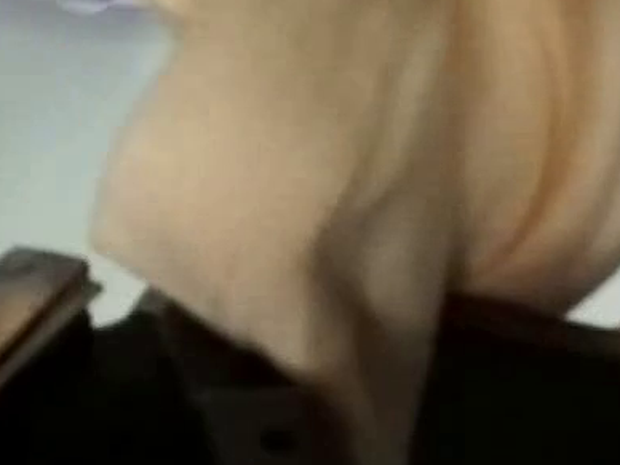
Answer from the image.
> Which one is less deep in the scene, the spot at x=347, y=280 or the spot at x=561, y=293? Tell me briefly.
The spot at x=347, y=280, I think.
> Can you tell how far the spot at x=345, y=306 is from the camera in mm? Tell me briefly.
Estimated at 123 mm.
> How far does the spot at x=11, y=232 lie from the point of view of this shot in mm? Answer in a sentence.
Its depth is about 297 mm.
> How far off is the spot at x=349, y=192 from the spot at x=561, y=293 in mm? Answer in a sentence.
My estimate is 36 mm.
